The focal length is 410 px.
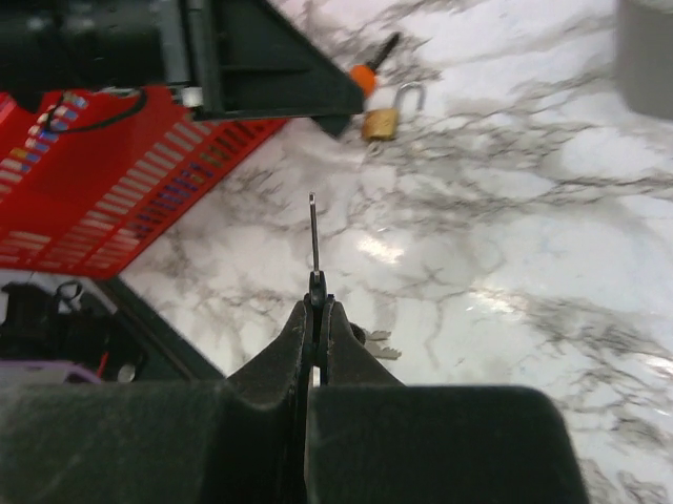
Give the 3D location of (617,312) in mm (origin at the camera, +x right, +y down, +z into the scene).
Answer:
(193, 40, 283)

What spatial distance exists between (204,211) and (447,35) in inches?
14.05

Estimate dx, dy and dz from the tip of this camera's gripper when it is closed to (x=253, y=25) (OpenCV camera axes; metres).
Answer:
(-0.037, -0.134, 0.056)

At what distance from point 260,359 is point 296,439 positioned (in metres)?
0.028

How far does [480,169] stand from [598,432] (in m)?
0.220

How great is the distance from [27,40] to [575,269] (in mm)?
362

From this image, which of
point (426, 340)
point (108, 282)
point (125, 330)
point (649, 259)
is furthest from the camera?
point (108, 282)

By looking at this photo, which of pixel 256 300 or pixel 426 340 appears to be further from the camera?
pixel 256 300

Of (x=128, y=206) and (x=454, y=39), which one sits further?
(x=128, y=206)

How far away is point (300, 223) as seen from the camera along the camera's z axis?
1.486 feet

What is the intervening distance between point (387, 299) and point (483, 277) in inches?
3.37

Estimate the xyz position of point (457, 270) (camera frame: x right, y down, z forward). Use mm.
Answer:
(100, 14, 349)

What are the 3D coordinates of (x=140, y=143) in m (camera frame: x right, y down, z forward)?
(-0.210, -0.118, 0.434)

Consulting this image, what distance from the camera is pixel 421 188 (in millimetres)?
389

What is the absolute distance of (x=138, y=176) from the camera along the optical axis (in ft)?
1.541

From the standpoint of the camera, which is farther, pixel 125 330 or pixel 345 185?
pixel 125 330

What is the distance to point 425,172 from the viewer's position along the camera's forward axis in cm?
39.2

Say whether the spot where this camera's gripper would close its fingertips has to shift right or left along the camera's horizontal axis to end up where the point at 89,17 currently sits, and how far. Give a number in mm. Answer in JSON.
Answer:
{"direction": "left", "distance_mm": 116}

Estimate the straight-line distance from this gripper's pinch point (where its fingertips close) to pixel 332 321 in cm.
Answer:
3.2

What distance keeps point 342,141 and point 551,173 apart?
0.218 meters

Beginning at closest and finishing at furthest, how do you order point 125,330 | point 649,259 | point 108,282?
point 649,259 < point 125,330 < point 108,282

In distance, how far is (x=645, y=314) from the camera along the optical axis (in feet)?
0.902

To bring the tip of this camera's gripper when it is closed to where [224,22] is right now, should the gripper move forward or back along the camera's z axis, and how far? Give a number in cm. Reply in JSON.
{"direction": "forward", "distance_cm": 5.3}

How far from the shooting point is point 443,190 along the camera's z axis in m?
0.377

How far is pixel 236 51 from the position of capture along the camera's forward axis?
207 millimetres

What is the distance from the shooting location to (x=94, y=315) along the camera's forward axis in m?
0.565

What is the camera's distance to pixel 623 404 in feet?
0.876
